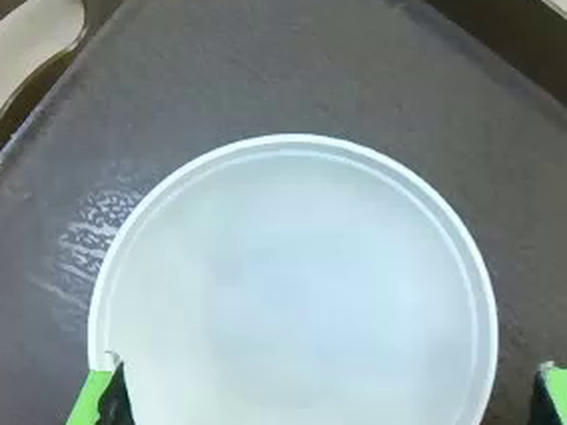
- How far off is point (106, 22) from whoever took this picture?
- Depth: 0.256 m.
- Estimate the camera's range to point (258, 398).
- It's roughly 0.218 m from the lens.
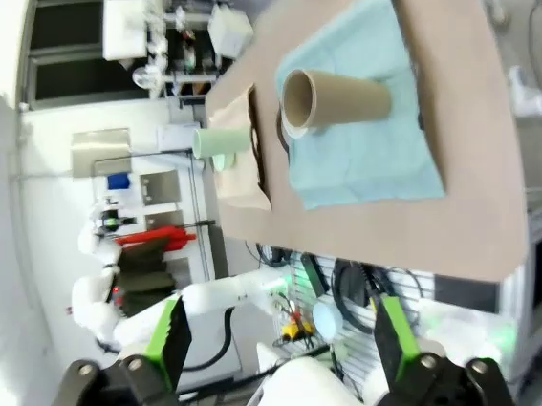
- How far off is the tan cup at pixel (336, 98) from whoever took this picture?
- Depth: 0.452 m.
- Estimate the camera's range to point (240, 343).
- It's roughly 4.355 m from the lens.
